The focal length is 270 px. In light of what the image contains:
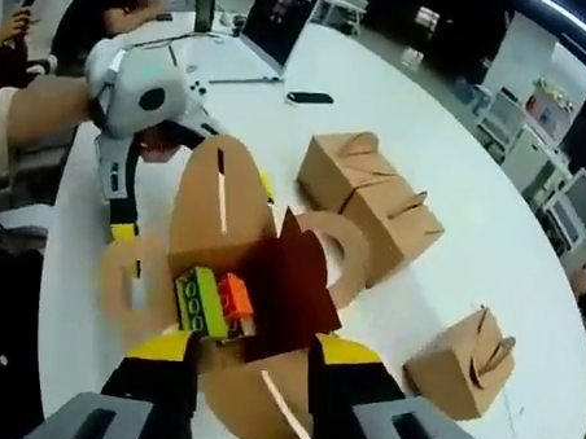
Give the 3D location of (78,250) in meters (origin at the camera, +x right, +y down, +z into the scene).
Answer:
(-0.247, 0.040, 0.246)

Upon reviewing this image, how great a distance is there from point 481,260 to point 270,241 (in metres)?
0.428

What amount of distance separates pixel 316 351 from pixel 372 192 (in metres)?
0.237

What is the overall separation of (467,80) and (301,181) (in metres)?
5.198

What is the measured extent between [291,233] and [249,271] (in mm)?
75

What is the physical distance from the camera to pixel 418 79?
4143 millimetres

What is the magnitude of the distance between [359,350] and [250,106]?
1.685 ft

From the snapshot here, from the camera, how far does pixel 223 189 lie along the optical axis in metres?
0.201

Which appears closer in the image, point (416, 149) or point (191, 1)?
point (416, 149)

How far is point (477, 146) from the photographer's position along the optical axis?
78.1 centimetres

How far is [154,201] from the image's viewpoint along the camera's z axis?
320 millimetres

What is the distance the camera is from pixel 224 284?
22.5 cm

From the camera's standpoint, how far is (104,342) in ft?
0.662

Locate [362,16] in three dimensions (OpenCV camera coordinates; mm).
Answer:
(1590, -4064, 4326)

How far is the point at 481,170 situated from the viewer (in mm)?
669

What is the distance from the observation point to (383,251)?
0.289m

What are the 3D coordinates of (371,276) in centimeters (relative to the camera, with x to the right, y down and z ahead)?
(9.5, 6.8, 31.4)

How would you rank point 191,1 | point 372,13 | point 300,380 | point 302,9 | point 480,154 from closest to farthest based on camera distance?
1. point 300,380
2. point 302,9
3. point 480,154
4. point 191,1
5. point 372,13

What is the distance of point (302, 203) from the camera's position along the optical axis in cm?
38.3

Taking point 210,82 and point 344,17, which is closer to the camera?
point 210,82

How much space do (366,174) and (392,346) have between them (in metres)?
0.211

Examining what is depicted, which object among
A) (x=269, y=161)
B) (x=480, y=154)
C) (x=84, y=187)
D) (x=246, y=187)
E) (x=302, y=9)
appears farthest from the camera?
(x=480, y=154)

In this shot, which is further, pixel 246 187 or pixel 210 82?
pixel 210 82
